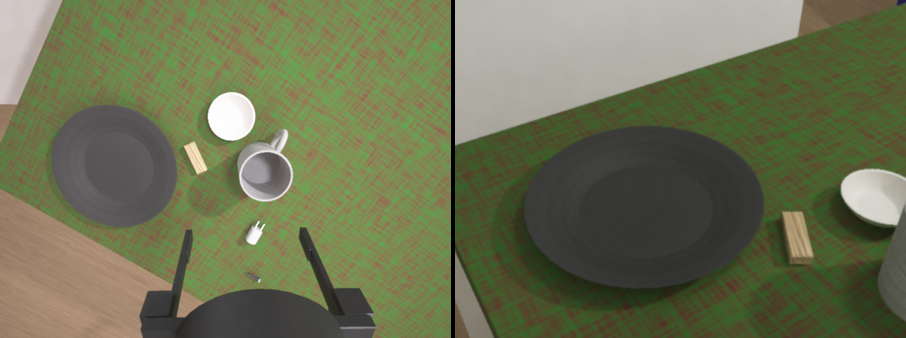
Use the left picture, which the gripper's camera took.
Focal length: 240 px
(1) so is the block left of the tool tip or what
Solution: yes
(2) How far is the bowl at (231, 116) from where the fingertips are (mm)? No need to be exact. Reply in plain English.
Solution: Around 312 mm to the bowl at (231, 116).
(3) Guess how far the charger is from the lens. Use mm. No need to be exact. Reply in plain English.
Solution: Estimated at 488 mm.
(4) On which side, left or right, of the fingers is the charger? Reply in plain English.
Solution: Right, I think.
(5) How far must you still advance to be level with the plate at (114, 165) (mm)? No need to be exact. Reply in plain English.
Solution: 295 mm from the fingertips.
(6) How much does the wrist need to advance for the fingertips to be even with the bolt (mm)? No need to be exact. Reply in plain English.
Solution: 242 mm forward.
